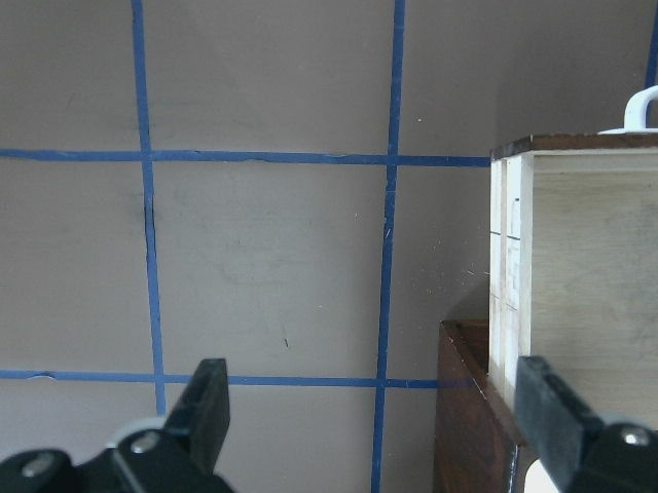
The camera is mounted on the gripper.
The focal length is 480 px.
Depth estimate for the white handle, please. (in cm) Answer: The depth is 33.0cm.
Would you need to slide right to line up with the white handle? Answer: Yes
